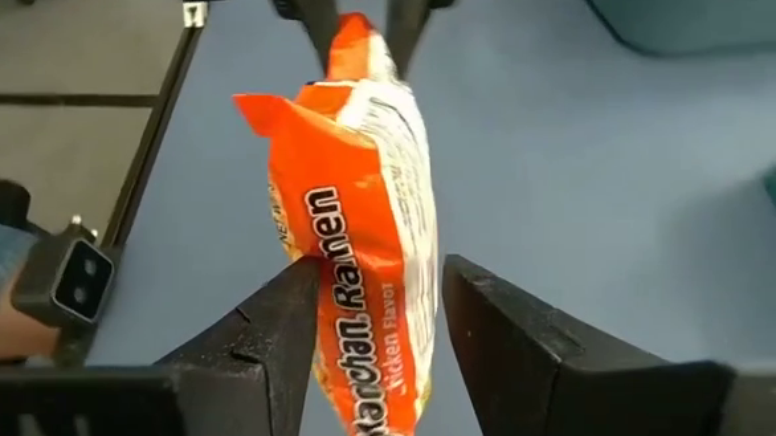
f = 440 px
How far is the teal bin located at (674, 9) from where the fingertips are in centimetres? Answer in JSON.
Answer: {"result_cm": 43.5}
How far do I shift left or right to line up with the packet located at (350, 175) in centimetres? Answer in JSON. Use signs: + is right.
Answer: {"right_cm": -1.1}
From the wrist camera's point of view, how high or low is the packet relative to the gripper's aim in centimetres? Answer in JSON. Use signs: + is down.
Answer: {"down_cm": -2.9}
